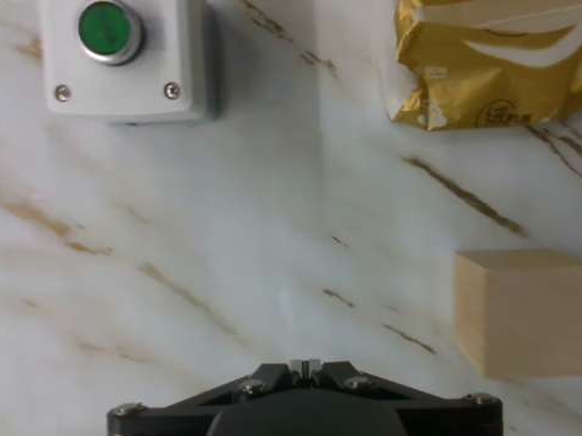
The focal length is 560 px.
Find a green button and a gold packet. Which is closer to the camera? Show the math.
Green button: at (105, 25), depth ≈ 24.9 cm
Gold packet: at (491, 63), depth ≈ 29.0 cm
Comparison: 24.9 < 29.0
Answer: green button
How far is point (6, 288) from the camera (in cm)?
34.6
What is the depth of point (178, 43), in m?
0.262
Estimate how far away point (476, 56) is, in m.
0.288
